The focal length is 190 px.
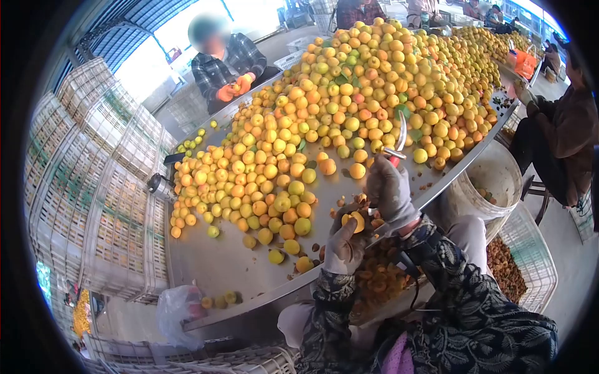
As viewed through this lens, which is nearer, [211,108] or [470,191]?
[470,191]

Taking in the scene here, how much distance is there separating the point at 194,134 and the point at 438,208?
1404 millimetres

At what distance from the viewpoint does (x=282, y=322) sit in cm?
35.4

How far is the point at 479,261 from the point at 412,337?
248 millimetres

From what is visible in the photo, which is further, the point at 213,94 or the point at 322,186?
the point at 213,94

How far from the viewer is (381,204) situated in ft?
1.101

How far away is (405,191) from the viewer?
0.305 m

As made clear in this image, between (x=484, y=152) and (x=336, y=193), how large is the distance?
738 millimetres

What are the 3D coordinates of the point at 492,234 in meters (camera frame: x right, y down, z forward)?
(0.645, 0.168, 0.453)

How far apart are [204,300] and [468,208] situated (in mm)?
957

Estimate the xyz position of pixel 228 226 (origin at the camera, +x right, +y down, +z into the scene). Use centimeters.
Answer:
(-30.1, 13.3, 60.9)

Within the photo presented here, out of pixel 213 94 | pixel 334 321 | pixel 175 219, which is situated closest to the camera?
pixel 334 321

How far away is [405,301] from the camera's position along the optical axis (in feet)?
2.243

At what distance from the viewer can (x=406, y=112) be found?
0.545m

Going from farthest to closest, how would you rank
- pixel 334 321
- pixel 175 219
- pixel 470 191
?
pixel 175 219, pixel 470 191, pixel 334 321

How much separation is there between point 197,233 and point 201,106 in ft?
4.085

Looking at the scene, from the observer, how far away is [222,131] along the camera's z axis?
99.2 centimetres

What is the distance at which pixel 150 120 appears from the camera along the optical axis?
0.860 meters

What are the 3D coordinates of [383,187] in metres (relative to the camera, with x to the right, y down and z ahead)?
(0.121, -0.002, 0.323)

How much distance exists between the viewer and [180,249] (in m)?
0.618

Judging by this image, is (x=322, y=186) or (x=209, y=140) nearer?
(x=322, y=186)

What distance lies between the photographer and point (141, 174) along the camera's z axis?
70.5 cm

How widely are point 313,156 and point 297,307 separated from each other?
0.485m
